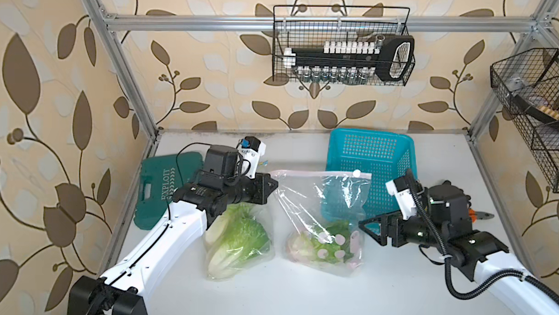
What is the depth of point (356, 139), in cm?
110.3
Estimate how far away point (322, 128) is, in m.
1.26
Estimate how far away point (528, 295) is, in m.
0.49
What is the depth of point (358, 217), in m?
0.78
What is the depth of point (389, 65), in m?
0.87
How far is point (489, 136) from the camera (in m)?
1.19
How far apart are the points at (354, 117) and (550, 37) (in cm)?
58.1
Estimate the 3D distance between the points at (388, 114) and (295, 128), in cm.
33.9
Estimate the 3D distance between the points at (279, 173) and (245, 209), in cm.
18.9
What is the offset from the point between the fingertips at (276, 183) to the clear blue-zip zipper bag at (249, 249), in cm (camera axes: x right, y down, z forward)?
-6.9, 16.8, 2.2
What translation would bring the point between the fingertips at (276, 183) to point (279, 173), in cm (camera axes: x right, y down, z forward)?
0.7, -2.5, 0.1
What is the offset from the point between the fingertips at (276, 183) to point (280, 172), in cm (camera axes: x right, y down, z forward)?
0.8, -2.8, -0.1
